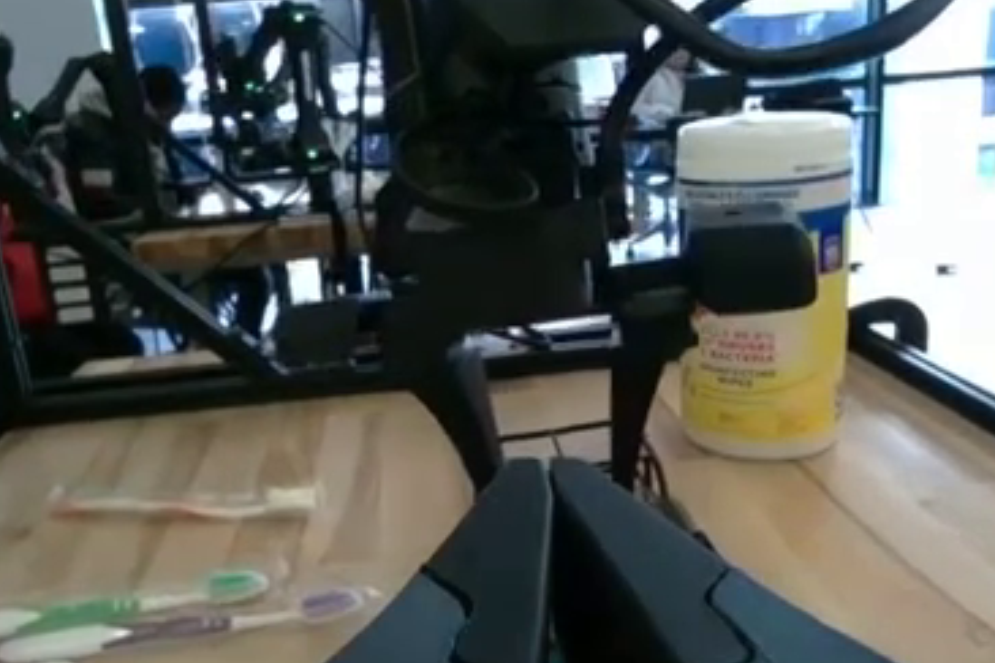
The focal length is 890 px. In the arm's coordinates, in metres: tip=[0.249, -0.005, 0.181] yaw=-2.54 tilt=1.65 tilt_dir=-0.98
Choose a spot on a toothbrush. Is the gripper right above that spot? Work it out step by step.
Toothbrush: at (229, 588)
Spot straight below the gripper: below the image
Gap right in the image ≈ -0.161 m
Gap up in the image ≈ 0.317 m
Image right, in the arm's axes = (cos(yaw), sin(yaw)) = (cos(-2.54), sin(-2.54)) = (-0.824, -0.566)
Image up, in the arm's axes = (-sin(yaw), cos(yaw)) = (0.566, -0.824)
Move = gap right * image right + gap up * image up = -0.161 * (-0.824, -0.566) + 0.317 * (0.566, -0.824) = (0.312, -0.170) m
New position = tip + move = (0.249, -0.005) + (0.312, -0.170) = (0.561, -0.175) m
Length of the move = sqrt(0.312^2 + (-0.170)^2) = 0.355 m
Lined up (within 0.02 m)? 0.355 >= 0.02, so no
